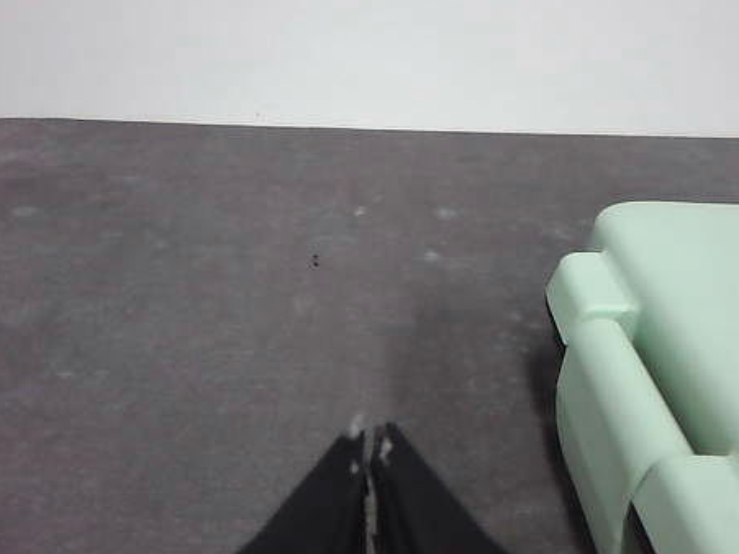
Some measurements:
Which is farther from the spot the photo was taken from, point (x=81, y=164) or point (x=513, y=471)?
point (x=81, y=164)
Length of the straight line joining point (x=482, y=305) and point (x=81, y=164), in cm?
36.4 centimetres
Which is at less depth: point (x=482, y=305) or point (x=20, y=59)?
point (x=482, y=305)
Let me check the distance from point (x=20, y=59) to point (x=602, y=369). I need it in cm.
62.1 centimetres
